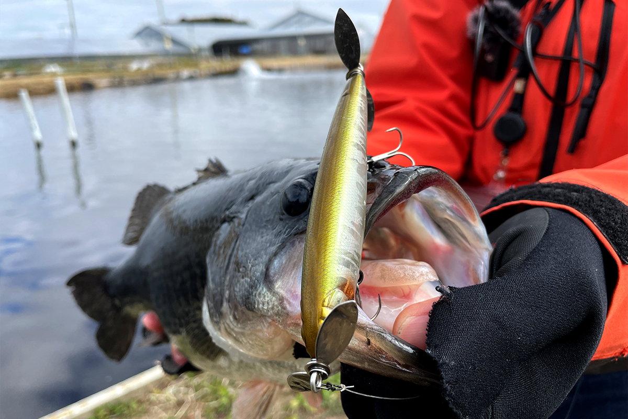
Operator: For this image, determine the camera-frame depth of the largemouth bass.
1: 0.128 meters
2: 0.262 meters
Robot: 2
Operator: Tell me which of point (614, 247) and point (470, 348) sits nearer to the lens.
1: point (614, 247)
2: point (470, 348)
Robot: 2
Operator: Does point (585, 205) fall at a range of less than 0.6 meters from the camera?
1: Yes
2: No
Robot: 1
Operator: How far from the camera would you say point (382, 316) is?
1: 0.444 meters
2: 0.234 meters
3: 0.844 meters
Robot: 2
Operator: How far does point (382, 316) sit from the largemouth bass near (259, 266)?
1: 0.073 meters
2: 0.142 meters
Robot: 1
